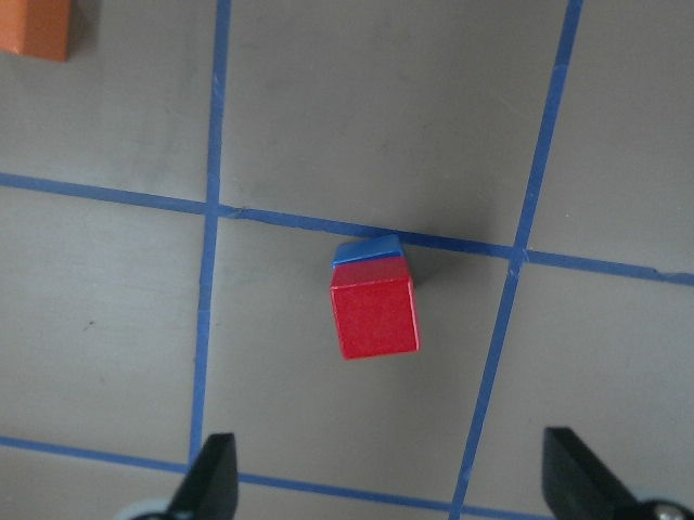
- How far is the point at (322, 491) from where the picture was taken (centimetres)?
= 44.9
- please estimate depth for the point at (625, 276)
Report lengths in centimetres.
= 38.5
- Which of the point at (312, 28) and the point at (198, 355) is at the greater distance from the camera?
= point at (198, 355)
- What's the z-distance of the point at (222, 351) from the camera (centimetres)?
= 41.6
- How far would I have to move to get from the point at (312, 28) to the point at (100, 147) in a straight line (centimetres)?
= 18.1
